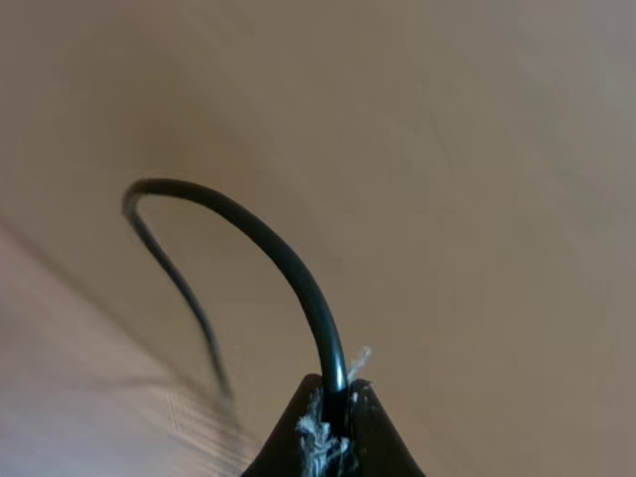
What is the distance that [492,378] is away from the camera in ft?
1.003

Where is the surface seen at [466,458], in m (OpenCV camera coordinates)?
(0.121, 0.180, 0.353)

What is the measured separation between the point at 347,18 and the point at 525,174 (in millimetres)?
138

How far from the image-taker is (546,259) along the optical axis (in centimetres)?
26.7

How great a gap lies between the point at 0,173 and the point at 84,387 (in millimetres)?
185

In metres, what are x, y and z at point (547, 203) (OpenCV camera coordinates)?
(0.138, -0.021, 0.258)

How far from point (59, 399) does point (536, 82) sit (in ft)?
1.351

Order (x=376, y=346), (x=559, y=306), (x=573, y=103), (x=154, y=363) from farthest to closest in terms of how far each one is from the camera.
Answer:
(x=154, y=363)
(x=376, y=346)
(x=559, y=306)
(x=573, y=103)

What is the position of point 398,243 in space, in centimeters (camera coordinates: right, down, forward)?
(5.3, 0.3, 29.0)

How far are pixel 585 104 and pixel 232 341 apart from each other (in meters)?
0.310

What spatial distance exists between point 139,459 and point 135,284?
15.1 centimetres

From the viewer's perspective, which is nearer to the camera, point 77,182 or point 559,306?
point 559,306

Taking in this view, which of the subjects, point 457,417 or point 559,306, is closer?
point 559,306

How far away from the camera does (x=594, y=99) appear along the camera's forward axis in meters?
0.234

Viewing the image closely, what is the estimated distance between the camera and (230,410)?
444 mm

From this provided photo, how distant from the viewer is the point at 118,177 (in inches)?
13.49

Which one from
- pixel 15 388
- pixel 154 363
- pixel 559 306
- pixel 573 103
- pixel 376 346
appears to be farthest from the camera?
pixel 154 363

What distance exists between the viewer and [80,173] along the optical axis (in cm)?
34.9

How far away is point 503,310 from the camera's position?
283 millimetres

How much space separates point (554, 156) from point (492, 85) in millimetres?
55

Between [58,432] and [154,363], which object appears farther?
[154,363]

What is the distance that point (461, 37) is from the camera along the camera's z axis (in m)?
0.241

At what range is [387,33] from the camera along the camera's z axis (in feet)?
0.824
